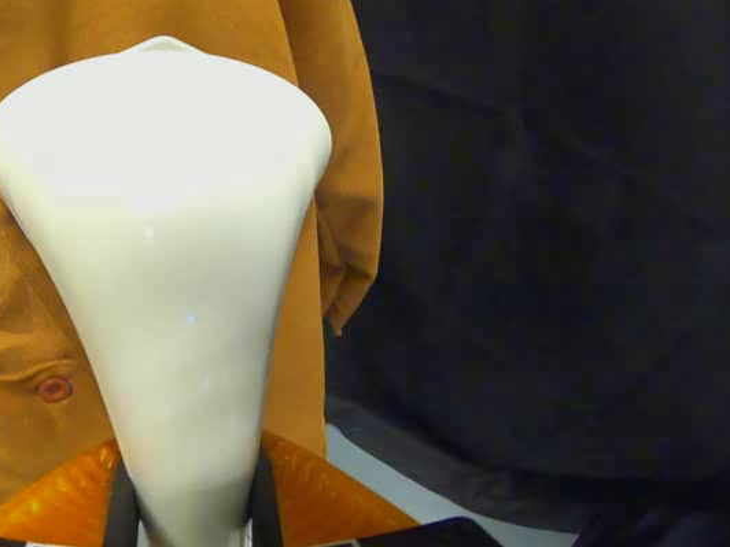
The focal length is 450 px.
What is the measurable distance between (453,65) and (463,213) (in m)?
0.224

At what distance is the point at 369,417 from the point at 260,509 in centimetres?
96.5

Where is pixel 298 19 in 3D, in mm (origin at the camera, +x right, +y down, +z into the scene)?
(-18, -119, 157)

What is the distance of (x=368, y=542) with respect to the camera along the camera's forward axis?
0.246ft

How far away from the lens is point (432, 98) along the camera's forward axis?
543 millimetres

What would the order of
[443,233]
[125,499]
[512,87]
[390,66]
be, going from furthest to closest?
[443,233] > [390,66] > [512,87] > [125,499]

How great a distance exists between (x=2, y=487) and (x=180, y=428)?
15.7 centimetres

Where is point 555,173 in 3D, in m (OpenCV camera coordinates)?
(0.241, -0.127, 0.501)

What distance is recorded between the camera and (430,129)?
22.51 inches

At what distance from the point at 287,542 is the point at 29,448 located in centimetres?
14.5

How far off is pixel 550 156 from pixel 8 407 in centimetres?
56.2

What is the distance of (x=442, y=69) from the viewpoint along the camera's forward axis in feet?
1.683

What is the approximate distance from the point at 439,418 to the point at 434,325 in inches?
10.13

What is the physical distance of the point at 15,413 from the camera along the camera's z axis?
5.26 inches

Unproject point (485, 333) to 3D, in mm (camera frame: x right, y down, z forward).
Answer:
(197, 107, 694)

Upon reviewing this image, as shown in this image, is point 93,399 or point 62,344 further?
point 93,399

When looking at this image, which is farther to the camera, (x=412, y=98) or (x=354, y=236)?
(x=412, y=98)

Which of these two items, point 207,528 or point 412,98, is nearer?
point 207,528

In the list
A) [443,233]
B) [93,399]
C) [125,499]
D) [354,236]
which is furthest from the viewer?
[443,233]

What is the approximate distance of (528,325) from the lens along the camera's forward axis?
25.04 inches

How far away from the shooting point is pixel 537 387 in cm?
67.8

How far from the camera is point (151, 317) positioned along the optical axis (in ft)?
0.305

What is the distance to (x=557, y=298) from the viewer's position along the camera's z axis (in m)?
0.585
